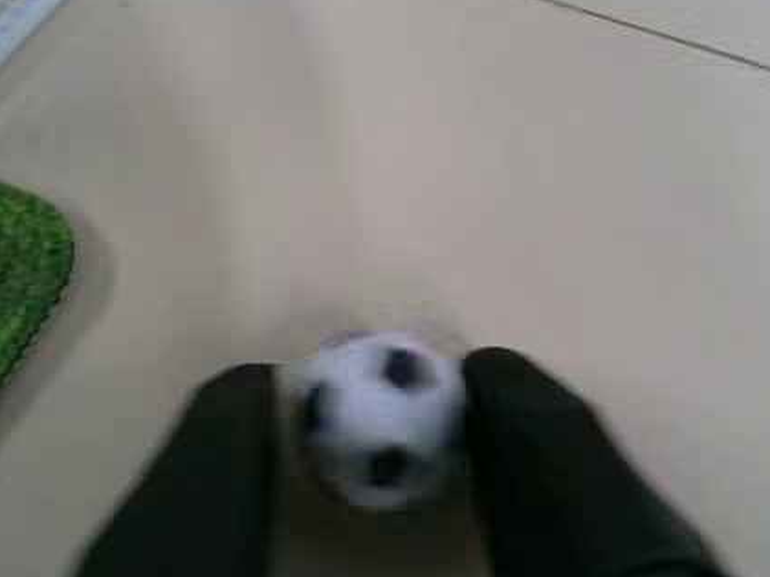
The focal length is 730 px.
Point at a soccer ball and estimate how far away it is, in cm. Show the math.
Position in the image: (380, 416)
Opposite edges: (377, 332), (377, 511)
Apparent span = 511 - 332 = 179 px
Physical span ≈ 2.1 cm
Distance from the camera = focal length · physical span / apparent span = 730 · 2.1 / 179 = 8.6 cm
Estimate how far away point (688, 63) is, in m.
0.144
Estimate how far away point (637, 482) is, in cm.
6.9
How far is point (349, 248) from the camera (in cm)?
12.1
